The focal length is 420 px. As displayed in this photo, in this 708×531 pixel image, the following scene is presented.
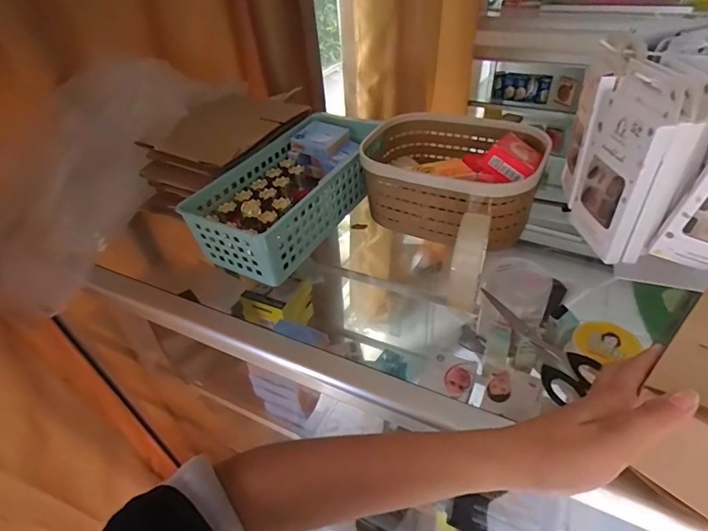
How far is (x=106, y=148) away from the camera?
0.59 metres

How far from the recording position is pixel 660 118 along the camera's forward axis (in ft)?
0.93

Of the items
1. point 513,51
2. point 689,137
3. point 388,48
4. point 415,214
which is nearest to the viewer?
point 689,137

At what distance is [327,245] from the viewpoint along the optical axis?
116.6 centimetres

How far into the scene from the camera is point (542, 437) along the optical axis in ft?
0.79

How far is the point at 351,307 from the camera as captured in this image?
1.82m

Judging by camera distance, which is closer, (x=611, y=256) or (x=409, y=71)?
(x=611, y=256)

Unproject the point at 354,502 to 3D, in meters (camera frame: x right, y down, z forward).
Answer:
(0.001, 0.159, 0.278)

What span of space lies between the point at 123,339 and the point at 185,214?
514mm

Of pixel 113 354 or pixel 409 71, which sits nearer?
pixel 113 354

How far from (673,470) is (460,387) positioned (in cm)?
34.1

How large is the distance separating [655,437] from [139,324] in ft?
2.82

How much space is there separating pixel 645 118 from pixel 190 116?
0.52 metres

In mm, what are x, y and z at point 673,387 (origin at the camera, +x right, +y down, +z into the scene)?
(186, 71, 243)

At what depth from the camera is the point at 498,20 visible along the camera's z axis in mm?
1482

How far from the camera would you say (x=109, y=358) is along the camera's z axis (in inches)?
34.02

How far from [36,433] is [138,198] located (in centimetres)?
41.7

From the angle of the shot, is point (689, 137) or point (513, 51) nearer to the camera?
point (689, 137)

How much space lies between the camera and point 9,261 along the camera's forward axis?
0.62 m

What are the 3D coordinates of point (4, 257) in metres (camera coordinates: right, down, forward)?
(-0.530, -0.012, 0.630)

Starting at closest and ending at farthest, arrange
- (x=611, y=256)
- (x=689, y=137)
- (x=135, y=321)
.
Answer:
1. (x=689, y=137)
2. (x=611, y=256)
3. (x=135, y=321)

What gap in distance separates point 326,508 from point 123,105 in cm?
58.5

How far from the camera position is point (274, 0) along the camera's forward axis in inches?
27.94
